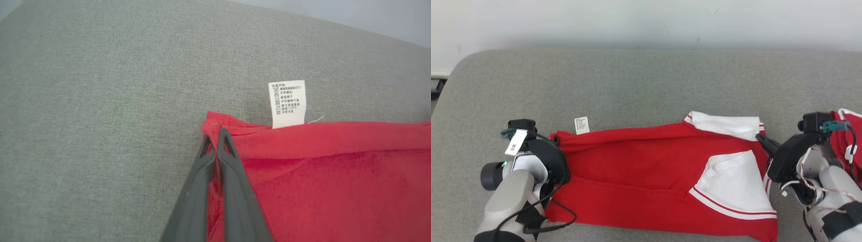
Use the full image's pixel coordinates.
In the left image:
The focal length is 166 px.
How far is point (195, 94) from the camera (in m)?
0.151
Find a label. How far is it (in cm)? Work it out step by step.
Pixel: (288, 103)
Edge pixels: (286, 81), (291, 125)
Apparent span = √((291 - 286)² + (125 - 81)²) = 44 px
True span ≈ 3.1 cm
Distance = focal length · true span / apparent span = 166 · 3.1 / 44 = 11.7 cm
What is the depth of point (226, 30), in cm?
19.9
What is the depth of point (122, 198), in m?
0.113
